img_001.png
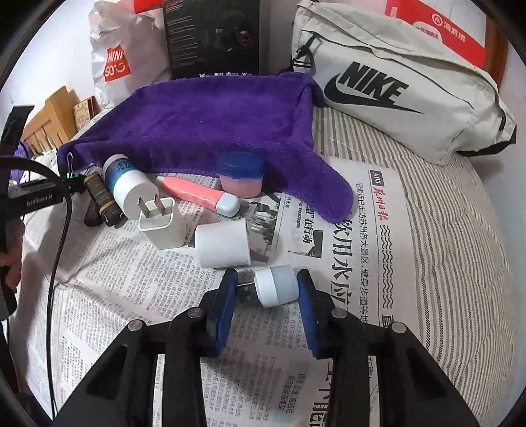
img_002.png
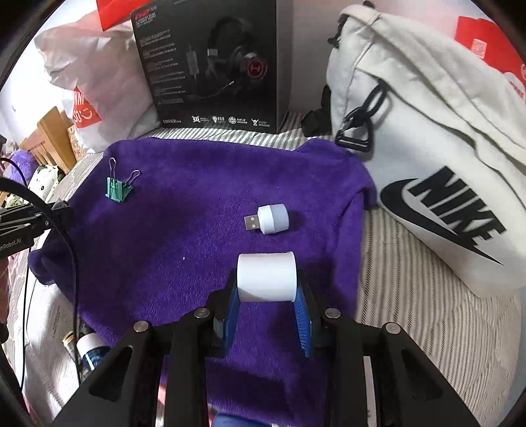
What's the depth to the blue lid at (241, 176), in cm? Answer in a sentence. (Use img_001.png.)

The camera is separated from the blue lid at (241, 176) by 14.2 centimetres.

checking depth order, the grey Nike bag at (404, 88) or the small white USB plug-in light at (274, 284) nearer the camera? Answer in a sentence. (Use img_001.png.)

Measured from the camera, the closer of the grey Nike bag at (404, 88) and the small white USB plug-in light at (274, 284) is the small white USB plug-in light.

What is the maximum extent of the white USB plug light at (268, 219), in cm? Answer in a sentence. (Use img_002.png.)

Based on the photo, the length of the white USB plug light at (268, 219) is estimated at 3.6 centimetres.

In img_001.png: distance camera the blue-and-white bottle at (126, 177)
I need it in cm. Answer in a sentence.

The blue-and-white bottle at (126, 177) is at a depth of 13.3 centimetres.

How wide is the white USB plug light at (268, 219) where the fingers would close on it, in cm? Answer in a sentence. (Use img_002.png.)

The true width of the white USB plug light at (268, 219) is 2.3 centimetres.

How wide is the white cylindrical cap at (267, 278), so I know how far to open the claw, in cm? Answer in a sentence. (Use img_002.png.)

To grasp the white cylindrical cap at (267, 278), the gripper must open about 3.1 centimetres.

